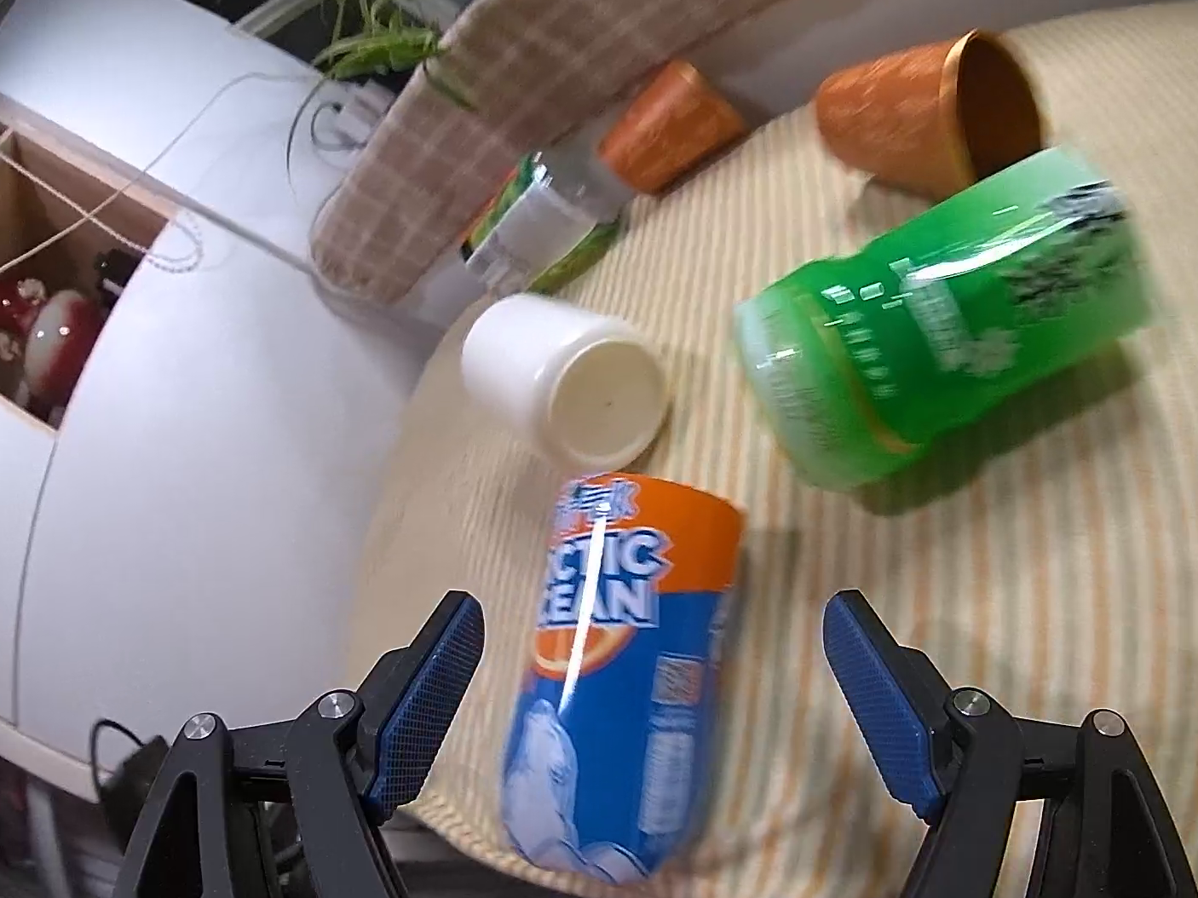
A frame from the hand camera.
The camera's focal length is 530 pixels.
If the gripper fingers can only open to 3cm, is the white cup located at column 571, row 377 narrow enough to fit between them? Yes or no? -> no
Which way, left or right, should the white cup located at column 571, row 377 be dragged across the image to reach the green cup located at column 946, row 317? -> right
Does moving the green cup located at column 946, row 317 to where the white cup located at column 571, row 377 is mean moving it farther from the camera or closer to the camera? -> farther
